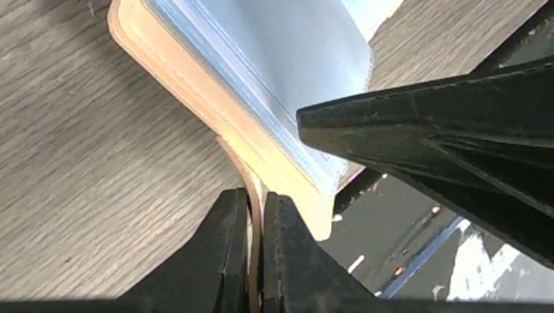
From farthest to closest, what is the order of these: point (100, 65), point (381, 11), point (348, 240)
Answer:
point (348, 240), point (381, 11), point (100, 65)

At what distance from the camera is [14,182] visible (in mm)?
169

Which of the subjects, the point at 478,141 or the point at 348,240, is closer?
the point at 478,141

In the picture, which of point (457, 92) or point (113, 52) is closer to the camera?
point (457, 92)

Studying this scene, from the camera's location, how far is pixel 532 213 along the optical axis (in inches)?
6.12

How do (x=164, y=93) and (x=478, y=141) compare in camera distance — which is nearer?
(x=478, y=141)

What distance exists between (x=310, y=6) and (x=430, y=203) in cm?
14.9

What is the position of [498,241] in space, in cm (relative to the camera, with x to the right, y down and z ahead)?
(12.5, 4.8, 34.8)

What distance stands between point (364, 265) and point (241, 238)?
17.4 centimetres

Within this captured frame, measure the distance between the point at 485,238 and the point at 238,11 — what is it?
0.766ft

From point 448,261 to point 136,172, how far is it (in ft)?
0.630

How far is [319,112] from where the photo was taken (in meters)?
0.156

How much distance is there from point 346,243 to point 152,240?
0.096 m

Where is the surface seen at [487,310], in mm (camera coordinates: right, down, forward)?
(12, 9, 34)

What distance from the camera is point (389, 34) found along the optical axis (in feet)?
0.819

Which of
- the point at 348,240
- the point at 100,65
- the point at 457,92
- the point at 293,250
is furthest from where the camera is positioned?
the point at 348,240

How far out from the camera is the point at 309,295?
8.5cm

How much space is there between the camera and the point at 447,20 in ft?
0.890

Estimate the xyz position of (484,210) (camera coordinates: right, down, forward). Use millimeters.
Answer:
(53, 14, 158)

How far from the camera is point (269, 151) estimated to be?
0.172 metres

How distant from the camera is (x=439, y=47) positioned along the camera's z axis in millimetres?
273

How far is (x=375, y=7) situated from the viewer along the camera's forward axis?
0.726ft
